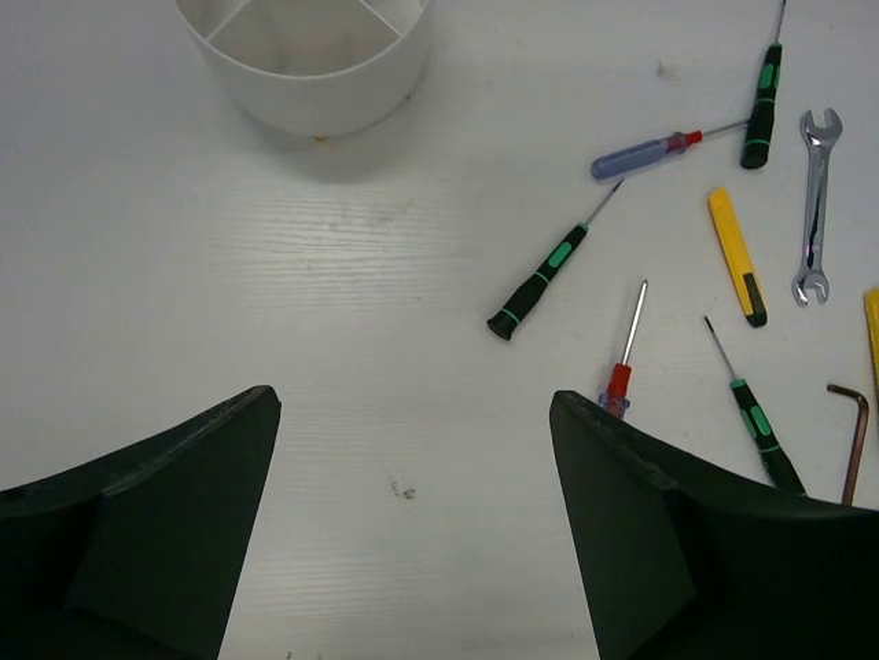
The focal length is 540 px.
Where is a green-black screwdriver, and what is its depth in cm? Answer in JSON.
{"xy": [508, 319], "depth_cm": 35.3}
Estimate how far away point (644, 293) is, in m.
0.38
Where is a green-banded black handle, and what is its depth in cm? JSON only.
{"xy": [756, 151], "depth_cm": 37.8}
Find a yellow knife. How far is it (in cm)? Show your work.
Location: (743, 274)
Endpoints: (715, 189), (760, 326)
Size in the image = √((760 - 715)² + (326 - 189)²) = 144 px
Physical size ≈ 10.2 cm
Distance from the camera = focal length × physical size / size in the image = 540 × 10.2 / 144 = 38.2 cm
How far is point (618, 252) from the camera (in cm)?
37.8
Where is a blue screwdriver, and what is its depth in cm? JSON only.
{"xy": [618, 164], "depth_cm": 37.7}
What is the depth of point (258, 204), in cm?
36.6
